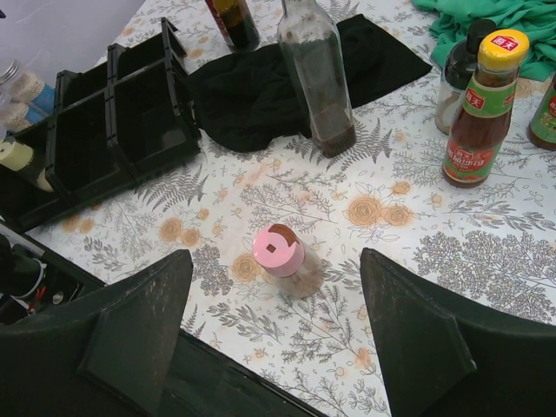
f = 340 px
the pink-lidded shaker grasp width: 4.7 centimeters
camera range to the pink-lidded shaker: 34.0 centimeters
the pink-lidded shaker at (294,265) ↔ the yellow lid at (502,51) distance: 24.9 centimeters
